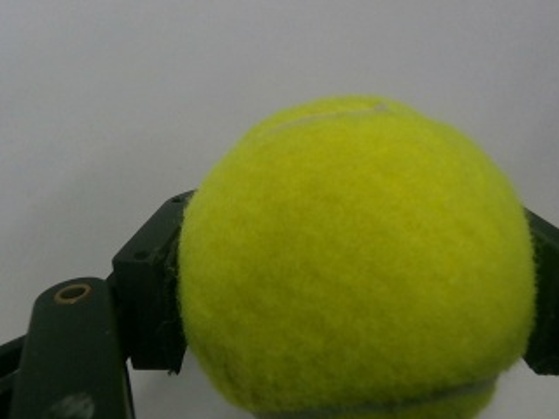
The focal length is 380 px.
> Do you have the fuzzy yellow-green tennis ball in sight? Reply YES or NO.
YES
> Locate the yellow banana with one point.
I'd need a view that shows the yellow banana, and this one doesn't.
